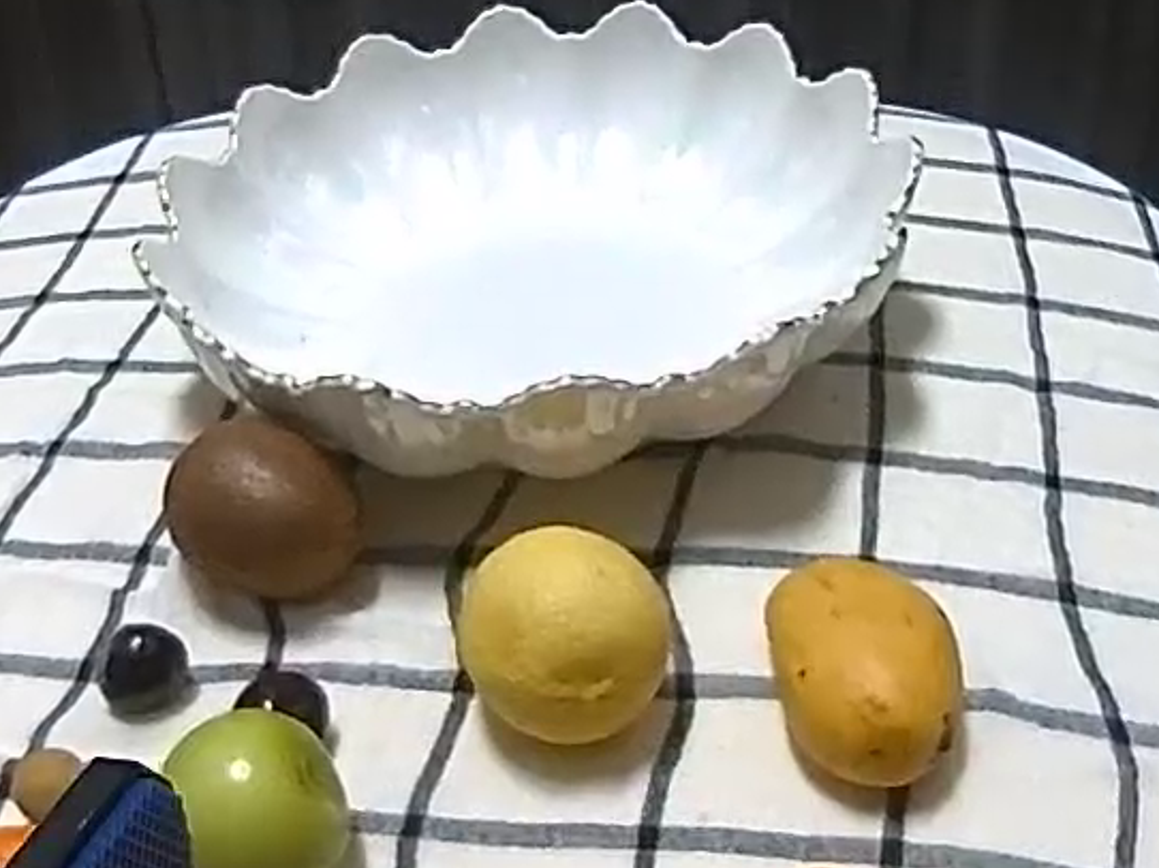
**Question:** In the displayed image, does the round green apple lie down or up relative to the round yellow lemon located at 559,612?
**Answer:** Down.

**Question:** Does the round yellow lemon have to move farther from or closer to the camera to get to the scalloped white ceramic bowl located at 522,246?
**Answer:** Farther.

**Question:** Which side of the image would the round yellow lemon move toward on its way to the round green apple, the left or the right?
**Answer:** Left.

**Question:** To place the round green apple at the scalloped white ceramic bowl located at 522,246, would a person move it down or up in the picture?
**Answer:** Up.

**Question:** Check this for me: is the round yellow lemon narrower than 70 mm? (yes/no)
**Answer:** Yes.

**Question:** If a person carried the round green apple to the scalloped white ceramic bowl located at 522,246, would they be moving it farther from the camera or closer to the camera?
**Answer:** Farther.

